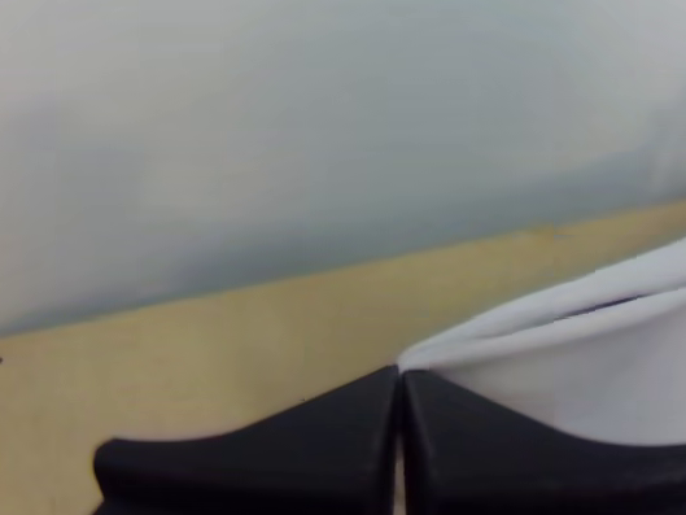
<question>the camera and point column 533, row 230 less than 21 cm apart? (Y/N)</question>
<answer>N.</answer>
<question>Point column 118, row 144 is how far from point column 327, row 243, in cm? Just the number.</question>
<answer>21.3</answer>
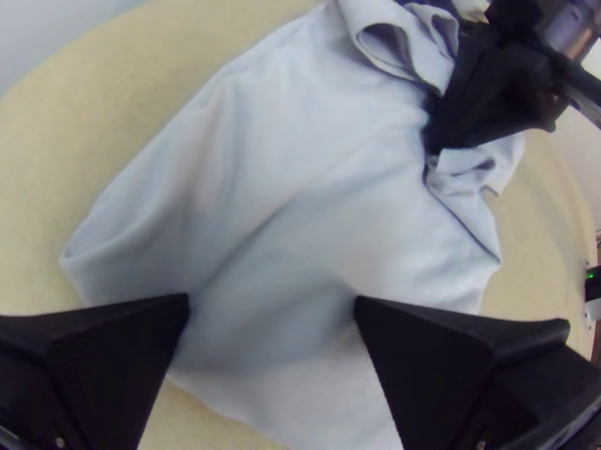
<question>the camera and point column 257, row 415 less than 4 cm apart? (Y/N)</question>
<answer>N.</answer>
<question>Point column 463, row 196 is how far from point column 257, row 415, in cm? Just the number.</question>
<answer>15.6</answer>
